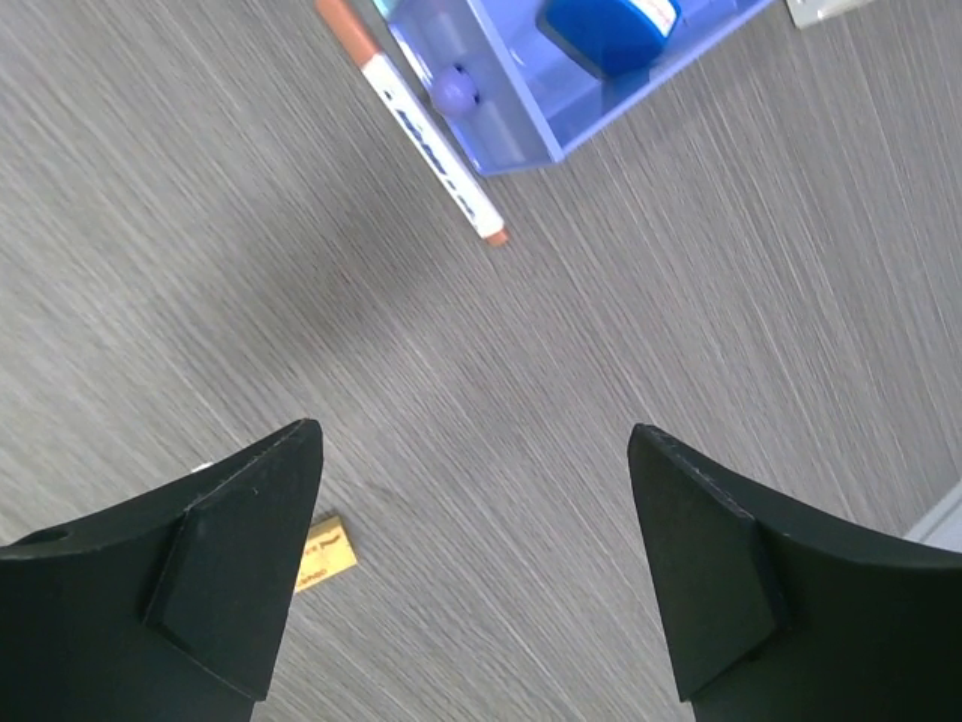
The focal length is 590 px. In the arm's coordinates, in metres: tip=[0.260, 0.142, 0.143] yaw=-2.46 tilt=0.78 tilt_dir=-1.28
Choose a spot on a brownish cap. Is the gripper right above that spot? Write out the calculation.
Brownish cap: pixel (347, 30)
Going straight down, the gripper lands at: (377, 354)
Offset right in the image ≈ -0.011 m
Offset up in the image ≈ 0.133 m
Image right, in the arm's axes = (cos(yaw), sin(yaw)) = (cos(-2.46), sin(-2.46)) = (-0.777, -0.630)
Image up, in the arm's axes = (-sin(yaw), cos(yaw)) = (0.630, -0.777)
Move = offset right × image right + offset up × image up = -0.011 × (-0.777, -0.630) + 0.133 × (0.630, -0.777) = (0.092, -0.096) m
Goal = tip + move = (0.260, 0.142) + (0.092, -0.096) = (0.352, 0.046) m
Distance to move = √(0.092² + (-0.096)²) = 0.133 m
Lined up (within 0.02 m)? 0.133 ≥ 0.02, so no
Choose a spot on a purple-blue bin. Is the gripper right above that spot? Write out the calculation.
Purple-blue bin: pixel (519, 121)
Going straight down, the gripper lands at: (377, 354)
Offset right in the image ≈ 0.037 m
Offset up in the image ≈ 0.091 m
Image right, in the arm's axes = (cos(yaw), sin(yaw)) = (cos(-2.46), sin(-2.46)) = (-0.777, -0.630)
Image up, in the arm's axes = (-sin(yaw), cos(yaw)) = (0.630, -0.777)
Move = offset right × image right + offset up × image up = 0.037 × (-0.777, -0.630) + 0.091 × (0.630, -0.777) = (0.029, -0.094) m
Goal = tip + move = (0.260, 0.142) + (0.029, -0.094) = (0.289, 0.048) m
Distance to move = √(0.029² + (-0.094)²) = 0.098 m
Lined up (within 0.02 m)? 0.098 ≥ 0.02, so no
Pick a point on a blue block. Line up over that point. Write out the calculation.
Blue block: pixel (609, 23)
Going straight down, the gripper lands at: (377, 354)
Offset right in the image ≈ 0.086 m
Offset up in the image ≈ 0.136 m
Image right, in the arm's axes = (cos(yaw), sin(yaw)) = (cos(-2.46), sin(-2.46)) = (-0.777, -0.630)
Image up, in the arm's axes = (-sin(yaw), cos(yaw)) = (0.630, -0.777)
Move = offset right × image right + offset up × image up = 0.086 × (-0.777, -0.630) + 0.136 × (0.630, -0.777) = (0.019, -0.160) m
Goal = tip + move = (0.260, 0.142) + (0.019, -0.160) = (0.279, -0.018) m
Distance to move = √(0.019² + (-0.160)²) = 0.161 m
Lined up before moving (within 0.02 m)? 0.161 ≥ 0.02, so no
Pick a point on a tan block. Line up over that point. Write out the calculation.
Tan block: pixel (323, 554)
Going straight down, the gripper lands at: (377, 354)
Offset right in the image ≈ -0.028 m
Offset up in the image ≈ -0.089 m
Image right, in the arm's axes = (cos(yaw), sin(yaw)) = (cos(-2.46), sin(-2.46)) = (-0.777, -0.630)
Image up, in the arm's axes = (-sin(yaw), cos(yaw)) = (0.630, -0.777)
Move = offset right × image right + offset up × image up = -0.028 × (-0.777, -0.630) + (-0.089) × (0.630, -0.777) = (-0.034, 0.087) m
Goal = tip + move = (0.260, 0.142) + (-0.034, 0.087) = (0.226, 0.229) m
Distance to move = √((-0.034)² + 0.087²) = 0.093 m
Lined up before moving (within 0.02 m)? 0.093 ≥ 0.02, so no
